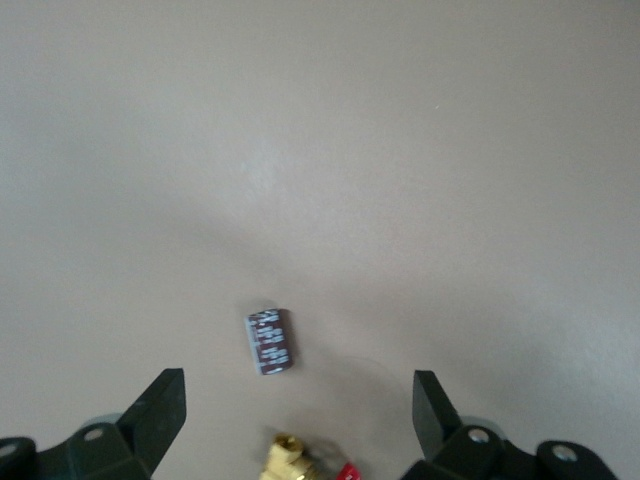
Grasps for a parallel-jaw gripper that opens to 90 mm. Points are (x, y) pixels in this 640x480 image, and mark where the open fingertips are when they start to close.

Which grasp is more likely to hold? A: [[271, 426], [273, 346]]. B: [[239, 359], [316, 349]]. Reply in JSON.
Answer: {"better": "B", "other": "finger_hits_object"}

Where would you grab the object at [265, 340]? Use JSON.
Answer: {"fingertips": [[246, 344], [301, 331]]}

